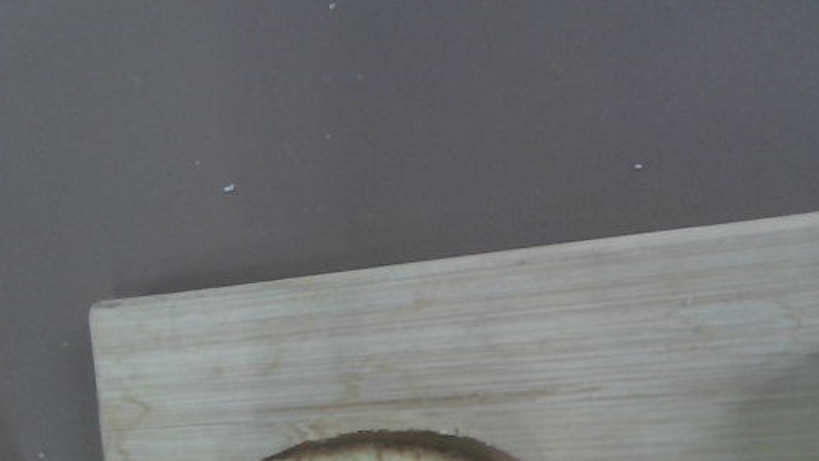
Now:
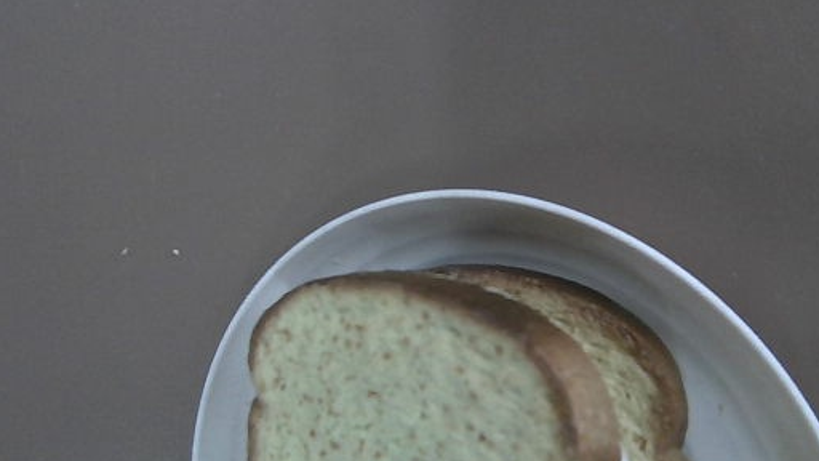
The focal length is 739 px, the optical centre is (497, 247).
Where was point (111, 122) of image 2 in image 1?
out of view
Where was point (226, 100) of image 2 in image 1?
out of view
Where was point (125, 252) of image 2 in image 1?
out of view
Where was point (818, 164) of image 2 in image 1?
out of view
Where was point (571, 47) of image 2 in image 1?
out of view
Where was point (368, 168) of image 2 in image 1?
out of view
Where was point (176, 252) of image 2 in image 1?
out of view
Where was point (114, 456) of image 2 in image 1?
out of view
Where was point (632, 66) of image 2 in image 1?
out of view
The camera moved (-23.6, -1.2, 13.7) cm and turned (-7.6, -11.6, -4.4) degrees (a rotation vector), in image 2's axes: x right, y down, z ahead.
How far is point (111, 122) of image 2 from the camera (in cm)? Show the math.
Match in image 1: out of view, so can't triangulate
Depth by eye ~ 29.1 cm
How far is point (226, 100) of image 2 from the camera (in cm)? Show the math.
Match in image 1: out of view, so can't triangulate
Depth by eye ~ 26.3 cm
